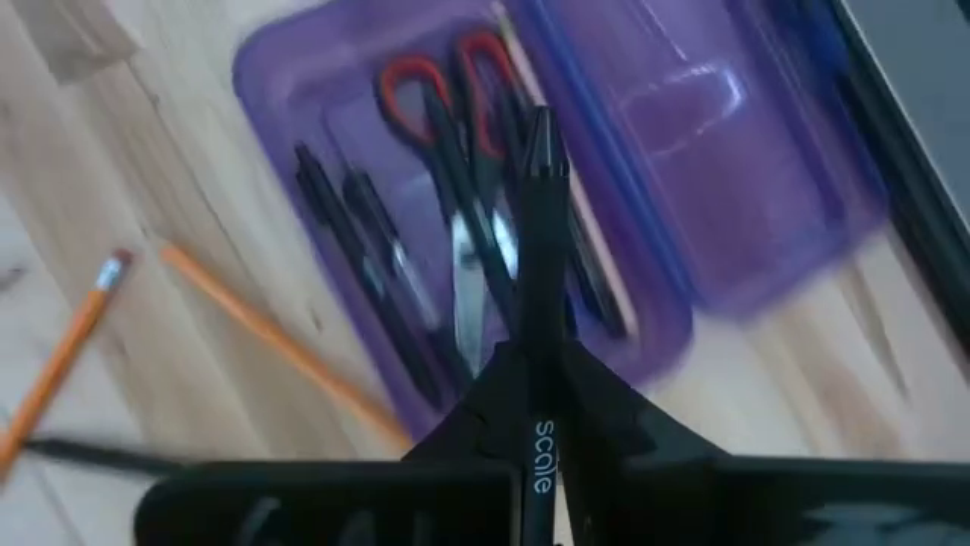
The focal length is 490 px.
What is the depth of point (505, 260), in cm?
24.2
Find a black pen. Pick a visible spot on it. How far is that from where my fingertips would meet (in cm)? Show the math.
Where the fingertips would meet: pixel (537, 360), depth ≈ 10.9 cm
Black pen: pixel (328, 211), depth ≈ 23.6 cm
Ahead = object depth − fingertip depth = 23.6 − 10.9 = 12.7 cm
Right of the fingertips ≈ -8.8 cm
Down from the fingertips ≈ -5.0 cm
Total distance = √(ahead² + right² + down²) = √(12.7² + (-8.8)² + (-5.0)²) = 16.2 cm
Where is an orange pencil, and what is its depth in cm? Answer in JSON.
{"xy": [32, 410], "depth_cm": 21.7}
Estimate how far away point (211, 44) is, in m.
0.24
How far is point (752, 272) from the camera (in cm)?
26.3
